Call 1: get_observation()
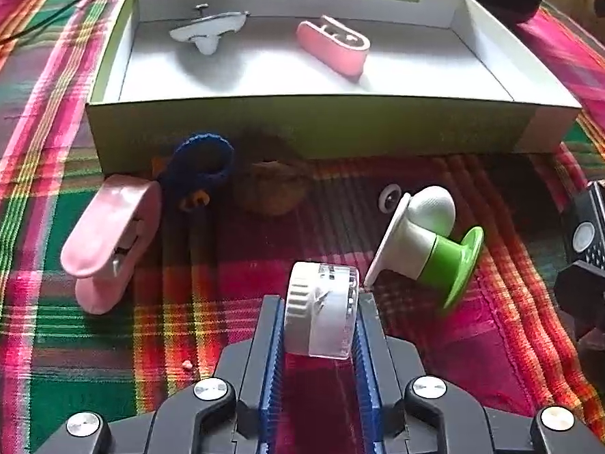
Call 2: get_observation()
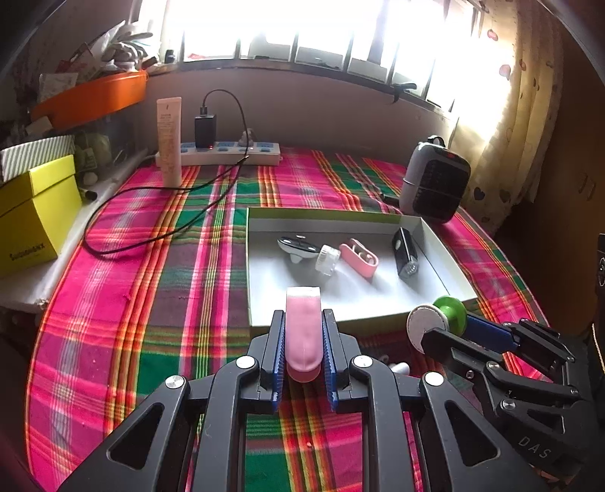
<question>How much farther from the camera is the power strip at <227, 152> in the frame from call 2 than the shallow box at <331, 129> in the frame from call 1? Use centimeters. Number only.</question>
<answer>22.4</answer>
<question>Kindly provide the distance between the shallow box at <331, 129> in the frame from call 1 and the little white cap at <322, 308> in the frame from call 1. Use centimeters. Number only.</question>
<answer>8.4</answer>
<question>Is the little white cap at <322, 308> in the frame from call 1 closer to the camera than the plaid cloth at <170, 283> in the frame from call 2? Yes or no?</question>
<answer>Yes</answer>
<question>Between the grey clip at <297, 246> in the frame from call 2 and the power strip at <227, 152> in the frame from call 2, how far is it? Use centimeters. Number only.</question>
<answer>28.1</answer>
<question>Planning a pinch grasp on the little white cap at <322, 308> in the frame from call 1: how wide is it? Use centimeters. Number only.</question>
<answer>1.8</answer>
